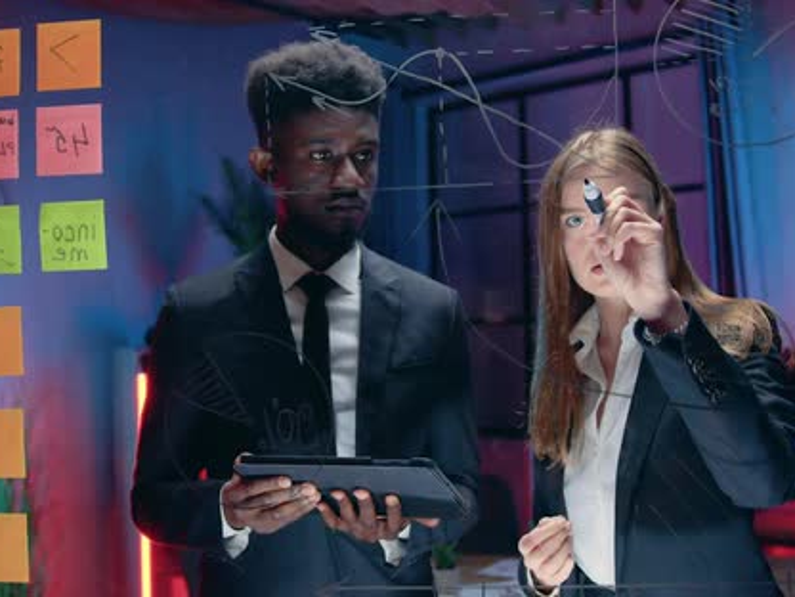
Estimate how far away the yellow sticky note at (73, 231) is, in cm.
141.4
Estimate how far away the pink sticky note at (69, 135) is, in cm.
141.7
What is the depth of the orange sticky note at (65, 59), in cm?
142.2
